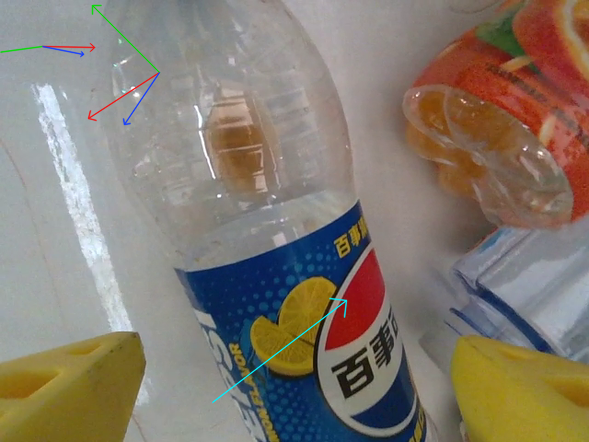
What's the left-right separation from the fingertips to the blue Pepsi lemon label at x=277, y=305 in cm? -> left by 0.5 cm
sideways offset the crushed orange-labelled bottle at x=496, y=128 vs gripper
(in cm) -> right by 5.1 cm
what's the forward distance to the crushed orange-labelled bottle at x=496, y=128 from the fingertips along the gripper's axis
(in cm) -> about 2.5 cm
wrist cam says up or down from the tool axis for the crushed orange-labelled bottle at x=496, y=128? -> up
